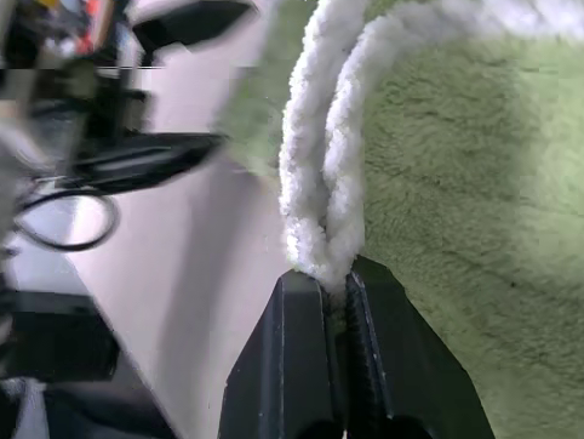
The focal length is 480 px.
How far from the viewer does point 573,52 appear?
8.6 cm

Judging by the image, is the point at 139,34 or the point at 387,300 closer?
the point at 387,300

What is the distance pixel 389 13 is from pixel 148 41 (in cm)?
18.7

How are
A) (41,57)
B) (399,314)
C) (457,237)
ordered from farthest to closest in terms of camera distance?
(41,57) → (457,237) → (399,314)

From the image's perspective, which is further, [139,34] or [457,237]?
[139,34]

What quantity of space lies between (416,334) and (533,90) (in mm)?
54

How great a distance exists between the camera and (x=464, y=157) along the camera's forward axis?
99mm

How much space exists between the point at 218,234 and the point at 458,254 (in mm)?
214

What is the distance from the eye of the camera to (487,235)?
9.5 centimetres

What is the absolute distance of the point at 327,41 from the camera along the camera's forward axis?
3.46 inches

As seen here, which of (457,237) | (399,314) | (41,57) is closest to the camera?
(399,314)

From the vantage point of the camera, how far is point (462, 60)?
9.8cm

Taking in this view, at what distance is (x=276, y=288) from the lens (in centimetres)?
7.9

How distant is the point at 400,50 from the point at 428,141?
0.019 meters

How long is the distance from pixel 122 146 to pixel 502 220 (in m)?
0.169

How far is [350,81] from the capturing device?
8.8 cm

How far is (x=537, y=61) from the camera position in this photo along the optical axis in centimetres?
9.0

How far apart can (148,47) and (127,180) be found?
0.268ft

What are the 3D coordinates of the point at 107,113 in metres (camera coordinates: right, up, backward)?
(-0.092, 0.053, -0.237)

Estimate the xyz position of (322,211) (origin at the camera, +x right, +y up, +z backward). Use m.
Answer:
(0.005, 0.001, -0.086)

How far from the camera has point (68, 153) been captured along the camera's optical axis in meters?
0.223

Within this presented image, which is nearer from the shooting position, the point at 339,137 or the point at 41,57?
the point at 339,137

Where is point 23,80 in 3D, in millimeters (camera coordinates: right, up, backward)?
(-121, 62, -213)
